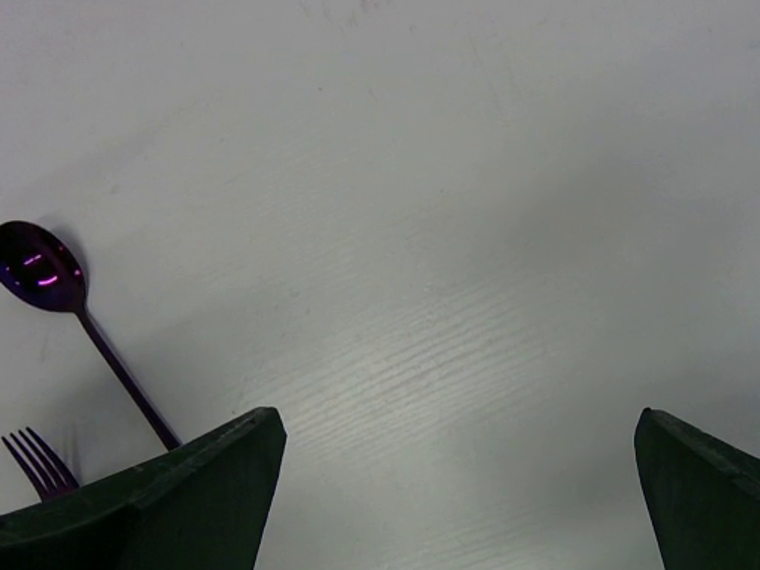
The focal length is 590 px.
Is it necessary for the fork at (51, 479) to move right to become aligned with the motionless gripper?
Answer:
Yes
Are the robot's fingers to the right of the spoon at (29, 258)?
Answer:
Yes
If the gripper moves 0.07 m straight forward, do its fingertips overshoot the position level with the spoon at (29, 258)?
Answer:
No
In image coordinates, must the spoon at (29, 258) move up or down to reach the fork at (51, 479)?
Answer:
Down
